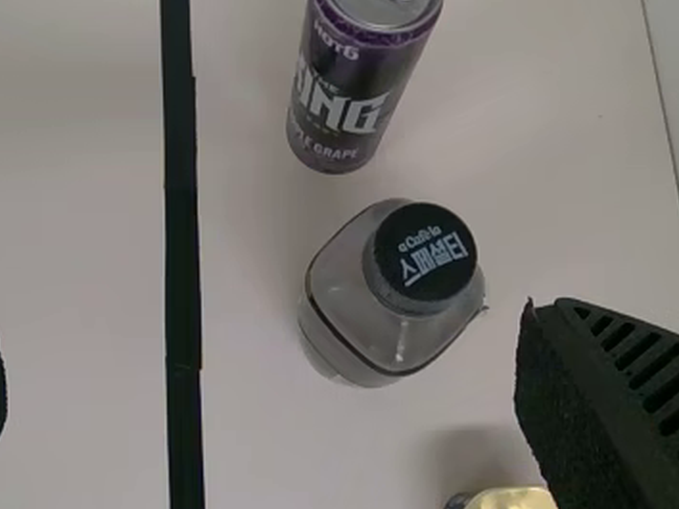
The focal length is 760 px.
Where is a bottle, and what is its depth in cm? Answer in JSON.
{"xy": [396, 281], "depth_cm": 26.9}
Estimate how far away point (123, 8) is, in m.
0.466
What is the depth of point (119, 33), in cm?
46.2
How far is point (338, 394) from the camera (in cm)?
42.1
